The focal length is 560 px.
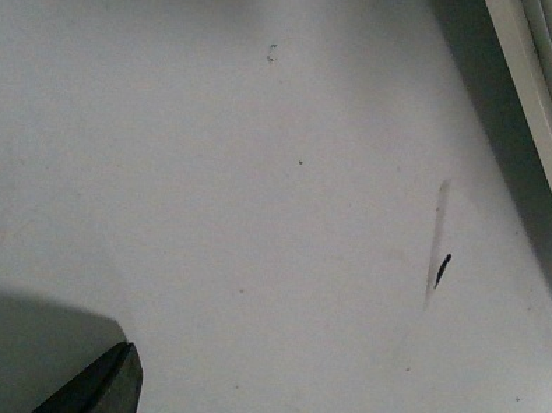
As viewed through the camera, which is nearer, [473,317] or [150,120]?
[150,120]

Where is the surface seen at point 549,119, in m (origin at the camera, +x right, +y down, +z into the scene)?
(0.074, -0.024, 0.148)

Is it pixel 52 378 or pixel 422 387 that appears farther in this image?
pixel 422 387

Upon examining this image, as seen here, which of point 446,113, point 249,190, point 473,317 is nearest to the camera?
point 249,190

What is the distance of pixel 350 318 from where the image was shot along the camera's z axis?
14.7 centimetres

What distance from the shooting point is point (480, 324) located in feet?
0.68

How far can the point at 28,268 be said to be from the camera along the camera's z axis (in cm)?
8.8

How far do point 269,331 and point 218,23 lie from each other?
66 millimetres

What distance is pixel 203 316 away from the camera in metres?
0.11

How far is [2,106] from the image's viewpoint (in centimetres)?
8.3

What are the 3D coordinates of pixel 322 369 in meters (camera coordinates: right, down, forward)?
(0.012, 0.041, 0.139)

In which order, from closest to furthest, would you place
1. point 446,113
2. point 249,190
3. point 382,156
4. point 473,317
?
point 249,190, point 382,156, point 446,113, point 473,317

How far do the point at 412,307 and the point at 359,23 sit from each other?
86mm

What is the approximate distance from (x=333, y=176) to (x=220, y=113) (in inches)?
1.48

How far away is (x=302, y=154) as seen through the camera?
12.8cm

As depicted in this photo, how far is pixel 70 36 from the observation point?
0.293 feet

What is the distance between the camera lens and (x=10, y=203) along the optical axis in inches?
3.35

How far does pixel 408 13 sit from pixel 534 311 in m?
0.16

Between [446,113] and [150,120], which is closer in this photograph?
[150,120]

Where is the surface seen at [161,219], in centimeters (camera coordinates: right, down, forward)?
(-2.1, 0.3, 10.3)

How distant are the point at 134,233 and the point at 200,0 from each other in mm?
45

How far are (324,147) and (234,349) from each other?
2.03 inches

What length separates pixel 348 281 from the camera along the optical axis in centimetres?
14.5
